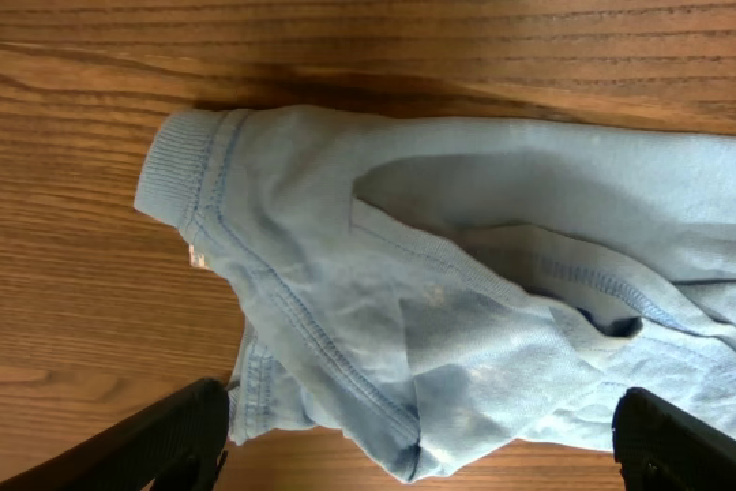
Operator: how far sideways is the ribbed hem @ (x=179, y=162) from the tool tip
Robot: 3 in left
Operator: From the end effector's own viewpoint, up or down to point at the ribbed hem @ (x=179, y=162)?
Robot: up
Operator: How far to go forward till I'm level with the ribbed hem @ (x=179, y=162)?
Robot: 3 in
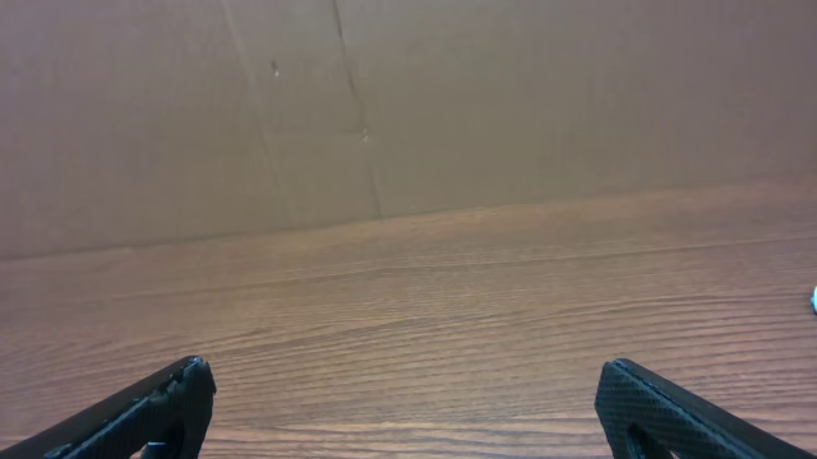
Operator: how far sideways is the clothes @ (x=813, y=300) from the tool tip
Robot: 13 in right
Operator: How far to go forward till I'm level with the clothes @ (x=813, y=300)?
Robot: 9 in
